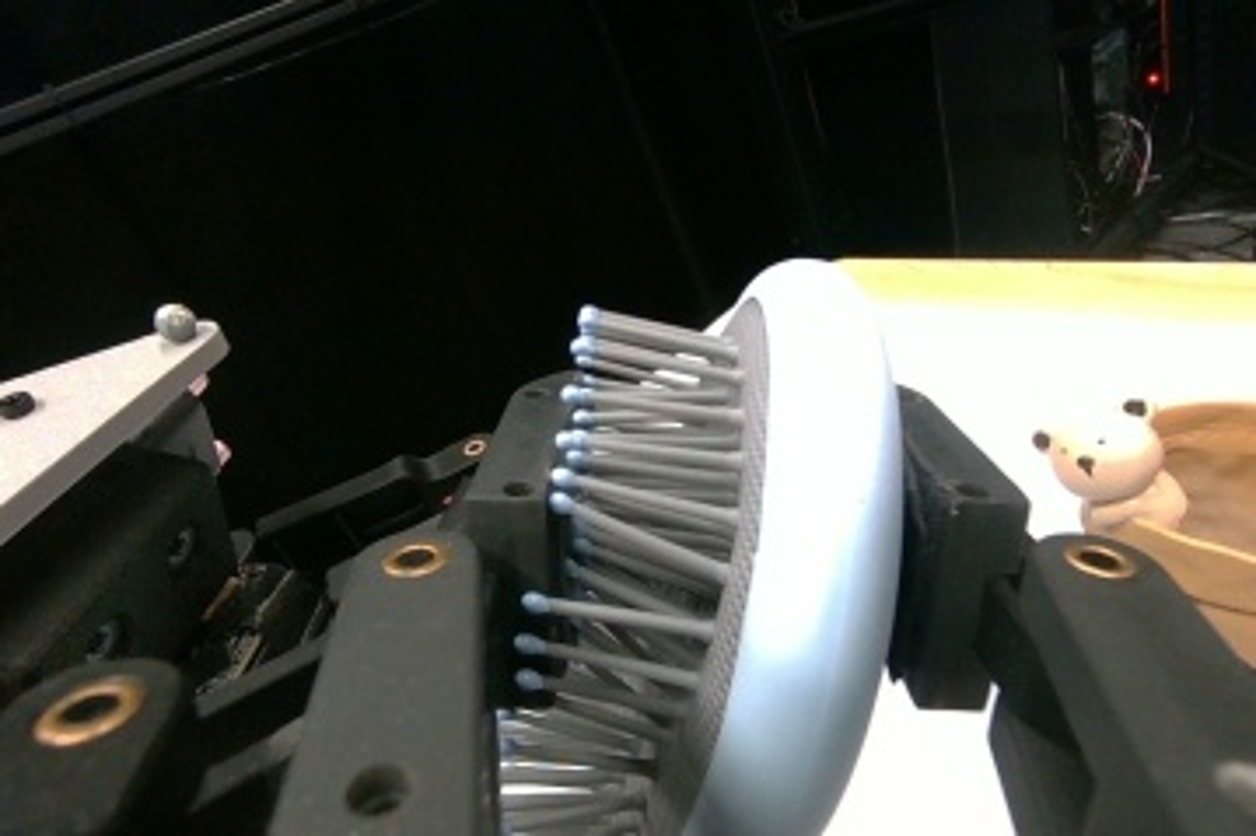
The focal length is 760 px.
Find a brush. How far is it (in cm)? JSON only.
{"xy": [711, 400], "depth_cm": 9.6}
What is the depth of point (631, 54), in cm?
132.0
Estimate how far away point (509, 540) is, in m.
0.080
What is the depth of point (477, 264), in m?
1.227
